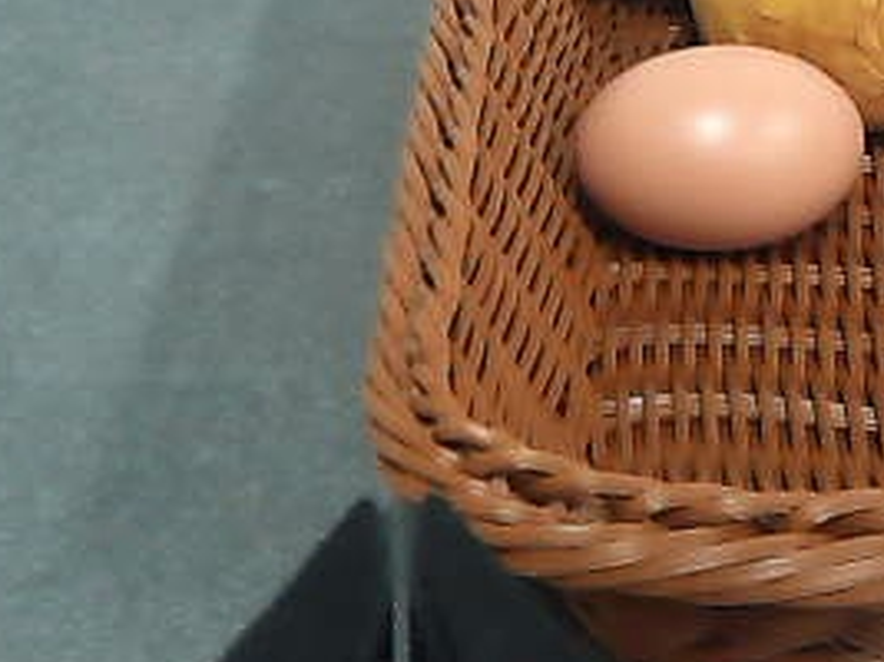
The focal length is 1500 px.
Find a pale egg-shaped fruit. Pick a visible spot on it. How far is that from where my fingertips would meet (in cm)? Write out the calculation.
Where the fingertips would meet: pixel (414, 541), depth ≈ 12.3 cm
Pale egg-shaped fruit: pixel (713, 147), depth ≈ 30.0 cm
Forward = object depth - fingertip depth = 30.0 - 12.3 = 17.7 cm
Right of the fingertips ≈ 6.1 cm
Down from the fingertips ≈ -3.6 cm
Distance = sqrt(forward^2 + right^2 + down^2) = sqrt(17.7^2 + 6.1^2 + (-3.6)^2) = 19.1 cm
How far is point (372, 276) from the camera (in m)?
0.340
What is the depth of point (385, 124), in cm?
39.4
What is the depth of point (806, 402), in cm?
28.4
